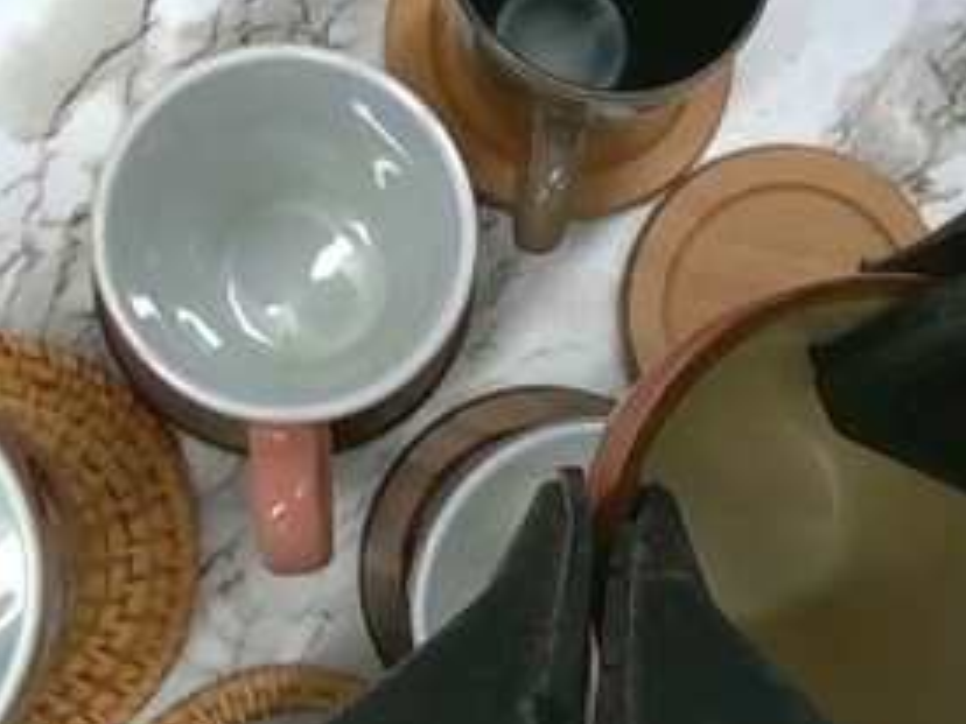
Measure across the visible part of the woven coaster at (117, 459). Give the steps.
Real span ~ 9.4 cm
Edge pixels: (11, 335), (130, 720)
Span in pixels = sqrt((130 - 11)**2 + (720 - 335)**2) = 403 px
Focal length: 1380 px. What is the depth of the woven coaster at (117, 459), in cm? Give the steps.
Distance from the camera = focal length * real span / span in pixels = 1380 * 9.4 / 403 = 32.2 cm
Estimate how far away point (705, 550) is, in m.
0.187
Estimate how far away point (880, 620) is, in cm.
18.3
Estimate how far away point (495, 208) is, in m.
0.351
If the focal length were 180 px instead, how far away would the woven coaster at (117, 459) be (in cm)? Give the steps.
Distance from the camera = focal length * real span / span in pixels = 180 * 9.4 / 403 = 4.2 cm
